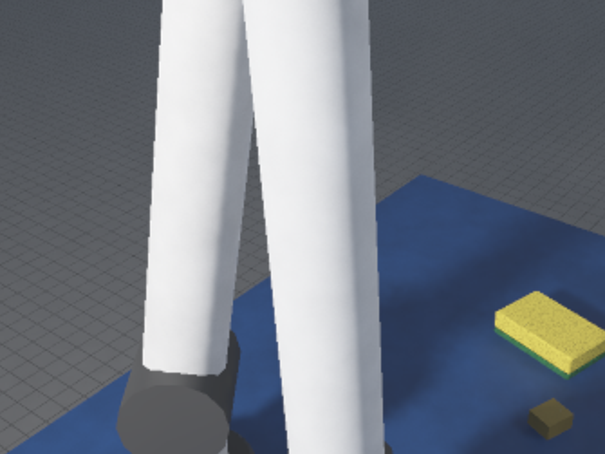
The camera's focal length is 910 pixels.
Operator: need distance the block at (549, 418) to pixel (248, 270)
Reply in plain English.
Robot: Approximately 1.925 meters.
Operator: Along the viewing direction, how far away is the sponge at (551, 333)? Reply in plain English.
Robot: Roughly 0.839 meters from the viewpoint.
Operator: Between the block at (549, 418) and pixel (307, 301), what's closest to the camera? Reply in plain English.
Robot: Pixel (307, 301) is in front.
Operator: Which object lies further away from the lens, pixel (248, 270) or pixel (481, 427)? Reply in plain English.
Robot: The farther one is pixel (248, 270).
